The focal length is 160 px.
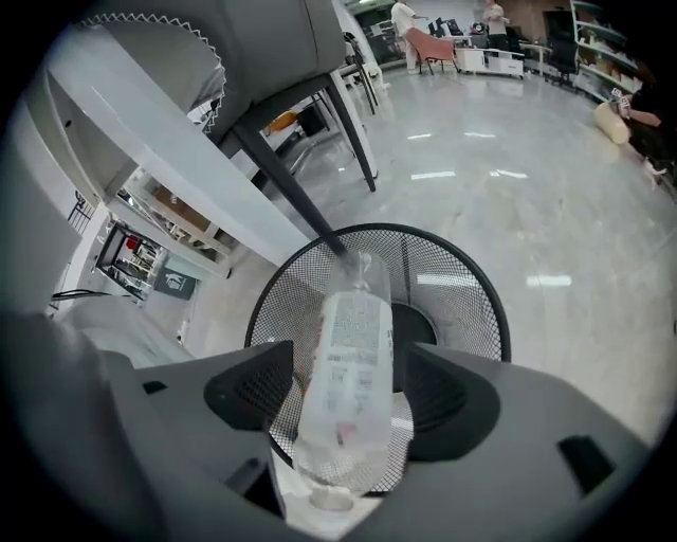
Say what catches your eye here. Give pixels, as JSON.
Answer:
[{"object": "black wire-mesh bin", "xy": [488, 307]}, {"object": "clear plastic bottle", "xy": [355, 318]}]

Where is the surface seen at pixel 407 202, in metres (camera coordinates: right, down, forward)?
(0.223, -0.218, 0.507)

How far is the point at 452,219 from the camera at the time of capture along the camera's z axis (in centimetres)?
41.6

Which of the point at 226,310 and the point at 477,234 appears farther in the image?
the point at 226,310

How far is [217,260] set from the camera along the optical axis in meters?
0.93

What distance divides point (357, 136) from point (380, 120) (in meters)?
0.79

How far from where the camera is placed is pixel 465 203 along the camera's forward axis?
1.360ft

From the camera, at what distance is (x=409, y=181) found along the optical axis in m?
0.54

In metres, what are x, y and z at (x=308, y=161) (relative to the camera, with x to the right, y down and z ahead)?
(-0.248, -0.752, 1.015)

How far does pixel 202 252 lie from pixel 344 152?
1192 millimetres

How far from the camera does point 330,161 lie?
869 millimetres

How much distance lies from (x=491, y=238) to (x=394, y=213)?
309 mm

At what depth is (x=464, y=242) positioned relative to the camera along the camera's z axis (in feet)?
1.23

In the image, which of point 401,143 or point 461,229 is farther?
point 401,143

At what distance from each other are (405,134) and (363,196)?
51.4 cm

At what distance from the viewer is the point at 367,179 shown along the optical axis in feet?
1.86

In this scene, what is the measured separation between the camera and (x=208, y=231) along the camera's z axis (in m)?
0.78

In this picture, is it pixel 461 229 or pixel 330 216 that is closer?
pixel 461 229
